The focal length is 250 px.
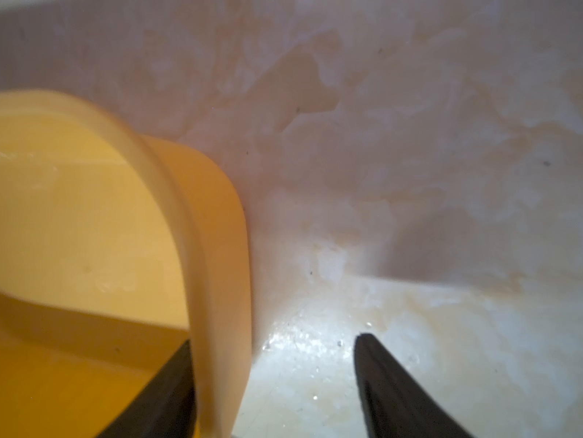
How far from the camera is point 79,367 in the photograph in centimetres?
16.0

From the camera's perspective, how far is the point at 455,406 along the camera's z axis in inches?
4.98

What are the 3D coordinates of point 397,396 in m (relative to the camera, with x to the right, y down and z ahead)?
(0.028, 0.044, 0.067)

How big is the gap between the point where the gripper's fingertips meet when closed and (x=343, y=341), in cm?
4.8

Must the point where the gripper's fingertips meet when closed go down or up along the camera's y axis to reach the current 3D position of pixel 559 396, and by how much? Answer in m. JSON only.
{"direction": "down", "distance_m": 0.023}

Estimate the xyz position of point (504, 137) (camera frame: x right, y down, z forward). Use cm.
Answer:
(8.3, -3.0, 10.1)

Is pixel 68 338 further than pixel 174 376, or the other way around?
pixel 68 338

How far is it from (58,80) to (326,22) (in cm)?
15.5

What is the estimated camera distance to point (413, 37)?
0.329ft

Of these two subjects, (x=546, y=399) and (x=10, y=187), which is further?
(x=10, y=187)

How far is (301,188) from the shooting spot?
0.390ft

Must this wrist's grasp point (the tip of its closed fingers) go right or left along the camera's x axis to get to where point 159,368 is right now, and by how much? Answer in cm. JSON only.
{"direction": "left", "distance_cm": 8.0}

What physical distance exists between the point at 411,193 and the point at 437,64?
0.158 ft

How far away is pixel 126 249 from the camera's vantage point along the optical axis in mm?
143

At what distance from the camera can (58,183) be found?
5.55 inches

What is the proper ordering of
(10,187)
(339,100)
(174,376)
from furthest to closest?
(10,187)
(339,100)
(174,376)

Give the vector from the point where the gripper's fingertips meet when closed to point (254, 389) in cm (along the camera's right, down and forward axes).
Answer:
(-1.7, 4.6, 5.2)

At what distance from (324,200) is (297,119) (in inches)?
1.47

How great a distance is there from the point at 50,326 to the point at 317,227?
0.204 meters

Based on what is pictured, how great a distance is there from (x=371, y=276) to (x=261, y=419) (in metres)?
0.111

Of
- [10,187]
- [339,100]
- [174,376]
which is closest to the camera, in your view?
[174,376]

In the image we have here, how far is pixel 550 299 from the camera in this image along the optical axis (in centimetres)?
11.0

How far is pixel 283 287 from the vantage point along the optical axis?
130 mm

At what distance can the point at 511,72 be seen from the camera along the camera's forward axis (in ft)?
0.318

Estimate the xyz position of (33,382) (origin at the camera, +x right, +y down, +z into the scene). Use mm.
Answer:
(-166, 98, 148)

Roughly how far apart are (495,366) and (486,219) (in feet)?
0.213

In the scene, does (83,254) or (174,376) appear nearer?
(174,376)
